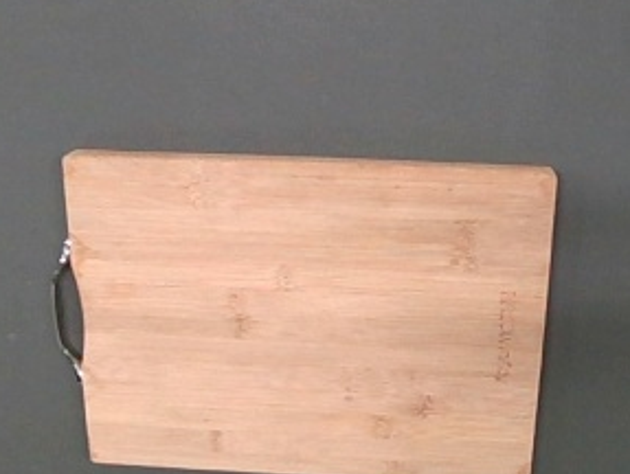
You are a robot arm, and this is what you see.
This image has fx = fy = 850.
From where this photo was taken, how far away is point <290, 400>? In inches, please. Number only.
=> 24.4
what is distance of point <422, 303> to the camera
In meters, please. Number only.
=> 0.585
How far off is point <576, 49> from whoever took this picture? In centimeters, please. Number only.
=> 53.3
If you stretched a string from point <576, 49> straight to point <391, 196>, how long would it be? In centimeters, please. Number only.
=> 15.3
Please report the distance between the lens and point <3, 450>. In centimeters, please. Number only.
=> 67.5
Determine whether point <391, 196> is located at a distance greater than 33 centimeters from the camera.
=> Yes
